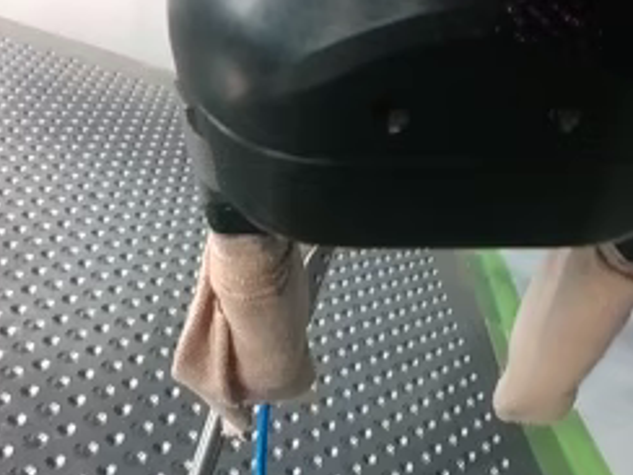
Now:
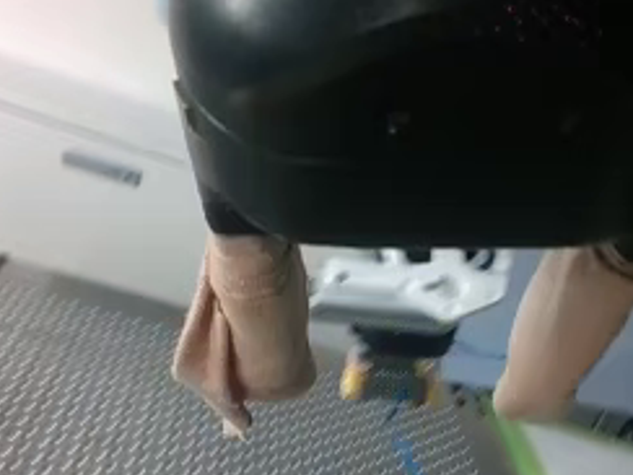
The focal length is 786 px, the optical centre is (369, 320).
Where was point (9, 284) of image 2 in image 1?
out of view
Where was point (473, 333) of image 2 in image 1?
hidden
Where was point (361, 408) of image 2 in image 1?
hidden
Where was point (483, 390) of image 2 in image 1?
hidden
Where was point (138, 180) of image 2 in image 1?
out of view
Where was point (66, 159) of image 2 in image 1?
out of view
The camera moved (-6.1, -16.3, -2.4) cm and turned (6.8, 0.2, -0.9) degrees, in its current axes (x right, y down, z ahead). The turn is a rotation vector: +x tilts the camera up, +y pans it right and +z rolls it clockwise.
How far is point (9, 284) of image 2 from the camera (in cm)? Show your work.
Match in image 1: out of view, so can't triangulate
Estimated depth: about 75.8 cm
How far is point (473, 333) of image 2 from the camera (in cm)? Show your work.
Match in image 1: hidden, so can't triangulate
Estimated depth: about 101.3 cm
